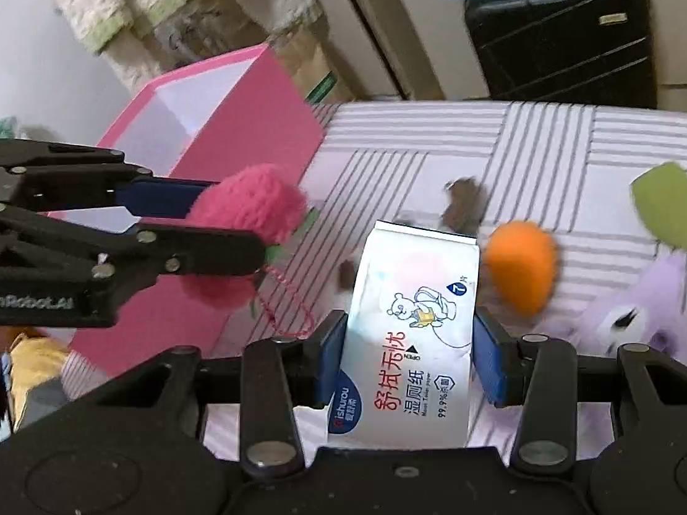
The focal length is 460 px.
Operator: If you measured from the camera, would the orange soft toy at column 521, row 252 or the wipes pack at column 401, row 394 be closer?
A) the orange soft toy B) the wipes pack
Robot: B) the wipes pack
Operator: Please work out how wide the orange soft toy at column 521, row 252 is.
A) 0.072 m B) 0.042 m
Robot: B) 0.042 m
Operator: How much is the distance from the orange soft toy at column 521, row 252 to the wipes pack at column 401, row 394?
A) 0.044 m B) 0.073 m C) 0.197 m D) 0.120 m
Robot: D) 0.120 m
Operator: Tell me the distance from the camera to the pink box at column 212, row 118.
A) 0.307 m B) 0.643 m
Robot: A) 0.307 m
